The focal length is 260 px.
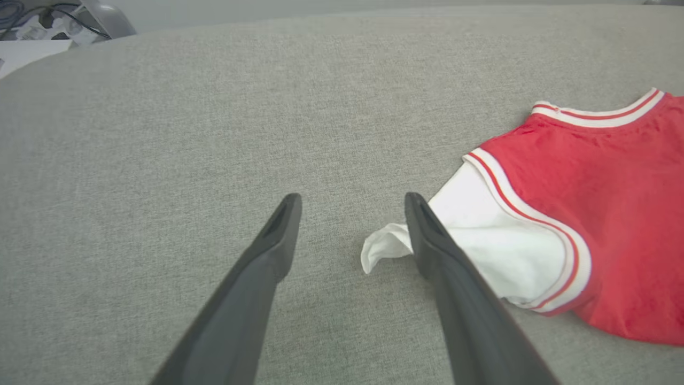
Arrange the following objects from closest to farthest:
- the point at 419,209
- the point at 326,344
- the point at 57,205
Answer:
the point at 419,209 → the point at 326,344 → the point at 57,205

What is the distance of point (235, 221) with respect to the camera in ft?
0.59

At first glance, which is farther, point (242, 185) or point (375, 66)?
point (375, 66)

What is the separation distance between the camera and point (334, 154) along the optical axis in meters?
0.20

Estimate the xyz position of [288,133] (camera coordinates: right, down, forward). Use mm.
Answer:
(-41, -39, 206)

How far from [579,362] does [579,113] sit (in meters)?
0.20

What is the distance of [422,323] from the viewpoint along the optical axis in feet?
0.55

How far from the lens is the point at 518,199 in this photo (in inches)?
7.45

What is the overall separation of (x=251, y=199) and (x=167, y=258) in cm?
6.6

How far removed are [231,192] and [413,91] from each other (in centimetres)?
17.2

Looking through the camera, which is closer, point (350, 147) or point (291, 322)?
point (291, 322)

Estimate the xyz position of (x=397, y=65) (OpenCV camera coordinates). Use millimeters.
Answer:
(52, -110, 241)

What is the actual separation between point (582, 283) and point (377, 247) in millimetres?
126

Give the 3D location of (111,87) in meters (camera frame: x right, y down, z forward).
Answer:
(-0.200, -0.084, 0.220)

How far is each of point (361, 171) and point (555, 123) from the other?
17.1 cm

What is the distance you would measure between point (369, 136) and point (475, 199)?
0.09m

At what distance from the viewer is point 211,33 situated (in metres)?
0.25

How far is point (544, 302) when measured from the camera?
0.16m

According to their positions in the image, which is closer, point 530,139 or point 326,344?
point 326,344

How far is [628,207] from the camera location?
18.3 cm

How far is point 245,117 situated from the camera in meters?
0.21

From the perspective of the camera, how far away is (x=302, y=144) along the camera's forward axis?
0.20m

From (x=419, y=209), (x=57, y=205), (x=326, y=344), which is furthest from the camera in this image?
(x=57, y=205)
